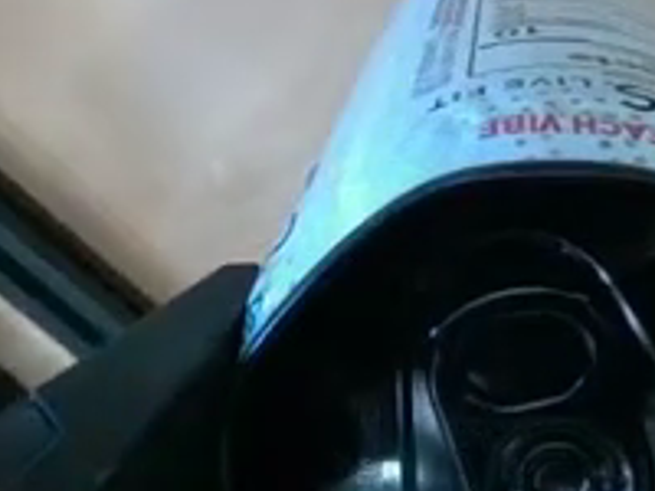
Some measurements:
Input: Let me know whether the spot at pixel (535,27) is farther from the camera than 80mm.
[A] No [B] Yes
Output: [B]
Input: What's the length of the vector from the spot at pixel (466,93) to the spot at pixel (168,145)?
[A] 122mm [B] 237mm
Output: [B]
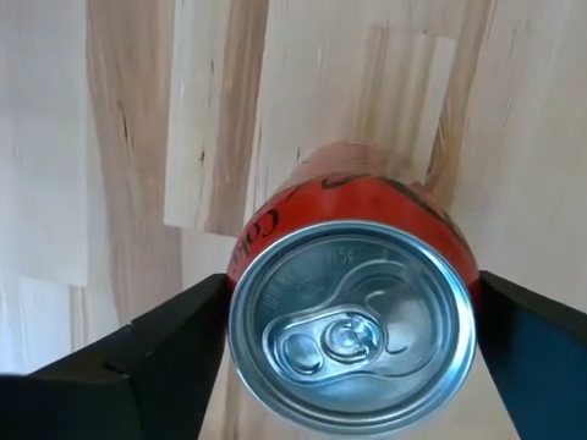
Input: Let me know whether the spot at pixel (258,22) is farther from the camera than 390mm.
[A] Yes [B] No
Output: [B]
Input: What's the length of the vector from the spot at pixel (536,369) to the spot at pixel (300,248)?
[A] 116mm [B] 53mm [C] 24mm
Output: [B]
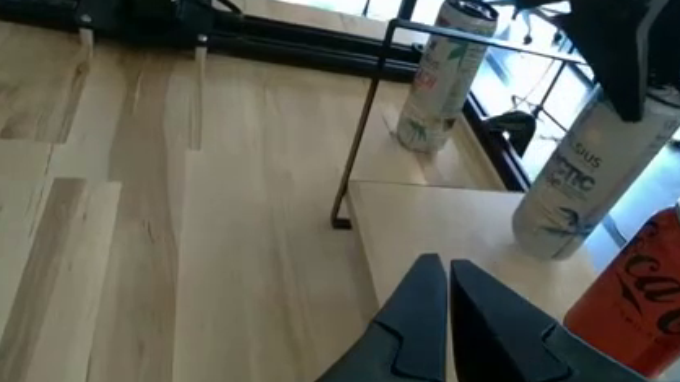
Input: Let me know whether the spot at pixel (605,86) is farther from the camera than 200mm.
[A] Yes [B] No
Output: [A]
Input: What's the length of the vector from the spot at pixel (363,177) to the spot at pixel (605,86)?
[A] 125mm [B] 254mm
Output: [B]
